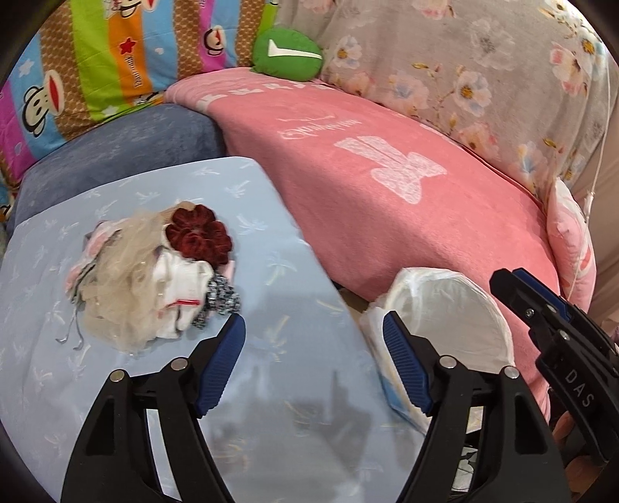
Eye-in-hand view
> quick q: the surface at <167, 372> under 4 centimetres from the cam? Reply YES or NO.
NO
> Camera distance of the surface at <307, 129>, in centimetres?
49
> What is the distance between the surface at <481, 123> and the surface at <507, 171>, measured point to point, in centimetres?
21
